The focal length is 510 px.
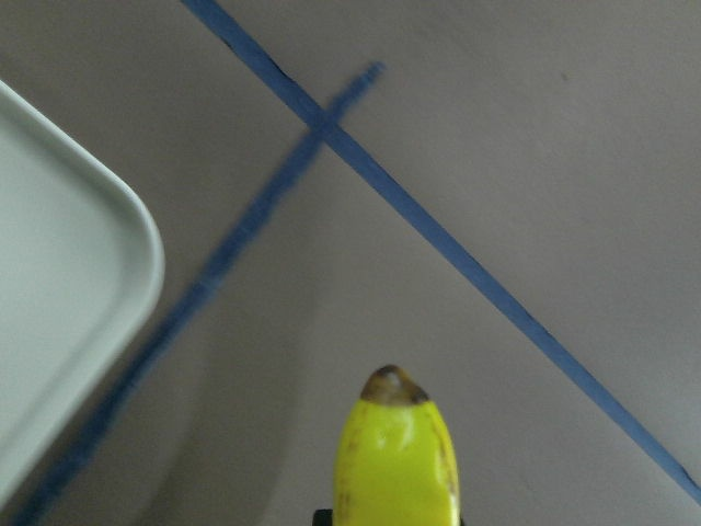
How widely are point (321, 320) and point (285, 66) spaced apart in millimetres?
108

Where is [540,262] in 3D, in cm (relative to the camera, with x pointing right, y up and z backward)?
(9.3, 0.2, -25.0)

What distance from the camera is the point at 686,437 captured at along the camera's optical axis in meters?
0.279

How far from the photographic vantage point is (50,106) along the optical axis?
0.617 ft

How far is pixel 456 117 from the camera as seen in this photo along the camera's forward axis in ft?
0.774

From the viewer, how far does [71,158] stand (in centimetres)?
18.8

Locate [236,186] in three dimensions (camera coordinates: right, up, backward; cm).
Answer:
(-4.7, 3.2, -20.8)

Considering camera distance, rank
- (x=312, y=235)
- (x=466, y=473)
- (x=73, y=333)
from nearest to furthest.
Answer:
(x=73, y=333), (x=312, y=235), (x=466, y=473)

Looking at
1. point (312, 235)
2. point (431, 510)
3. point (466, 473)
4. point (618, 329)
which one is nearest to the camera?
point (431, 510)

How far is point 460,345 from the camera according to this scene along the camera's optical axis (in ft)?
0.782

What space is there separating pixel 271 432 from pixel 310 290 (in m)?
0.061

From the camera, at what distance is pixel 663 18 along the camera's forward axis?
0.270 meters

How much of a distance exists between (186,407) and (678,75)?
0.298 meters

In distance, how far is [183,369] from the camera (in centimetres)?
20.2

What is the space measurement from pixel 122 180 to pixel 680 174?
0.278 meters

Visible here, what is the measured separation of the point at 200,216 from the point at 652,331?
237 mm

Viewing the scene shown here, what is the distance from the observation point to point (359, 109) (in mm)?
223

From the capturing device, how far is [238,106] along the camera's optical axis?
0.683ft

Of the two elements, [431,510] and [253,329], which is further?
[253,329]

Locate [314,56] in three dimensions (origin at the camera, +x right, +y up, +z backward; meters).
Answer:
(-0.015, 0.089, -0.217)

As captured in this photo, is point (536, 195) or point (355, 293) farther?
point (536, 195)

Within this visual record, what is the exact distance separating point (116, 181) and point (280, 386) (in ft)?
0.338

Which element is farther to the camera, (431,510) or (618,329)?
(618,329)
